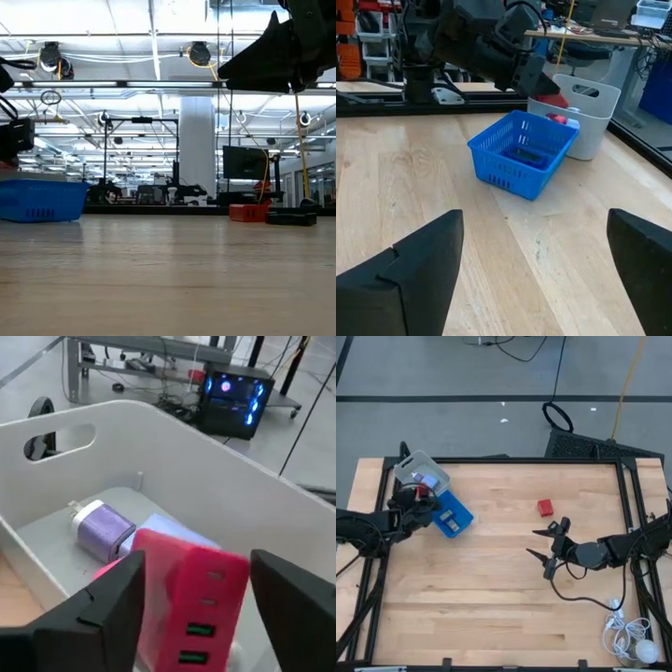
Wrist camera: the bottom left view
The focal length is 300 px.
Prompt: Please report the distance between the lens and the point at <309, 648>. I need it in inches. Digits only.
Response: 2.7

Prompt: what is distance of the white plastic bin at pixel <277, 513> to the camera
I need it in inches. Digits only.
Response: 7.8

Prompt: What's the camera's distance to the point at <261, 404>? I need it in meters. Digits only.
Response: 2.265

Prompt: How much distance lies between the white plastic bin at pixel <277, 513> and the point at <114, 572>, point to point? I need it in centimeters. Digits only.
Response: 14.2

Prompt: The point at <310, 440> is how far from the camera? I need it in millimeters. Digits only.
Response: 2636

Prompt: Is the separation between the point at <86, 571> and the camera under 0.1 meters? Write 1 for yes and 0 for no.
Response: 0

